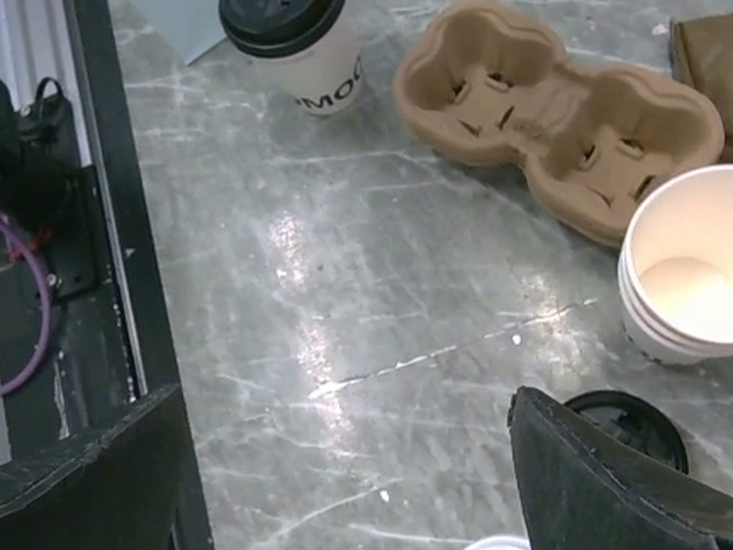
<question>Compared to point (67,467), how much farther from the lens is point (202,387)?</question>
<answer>roughly 0.422 metres</answer>
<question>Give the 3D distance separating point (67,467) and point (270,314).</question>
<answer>roughly 0.426 metres</answer>
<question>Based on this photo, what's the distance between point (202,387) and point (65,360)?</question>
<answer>roughly 0.129 metres</answer>
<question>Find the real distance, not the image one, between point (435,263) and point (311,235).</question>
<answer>roughly 0.103 metres</answer>
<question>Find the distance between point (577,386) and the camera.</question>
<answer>roughly 0.446 metres</answer>
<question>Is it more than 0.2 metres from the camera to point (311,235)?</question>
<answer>yes</answer>
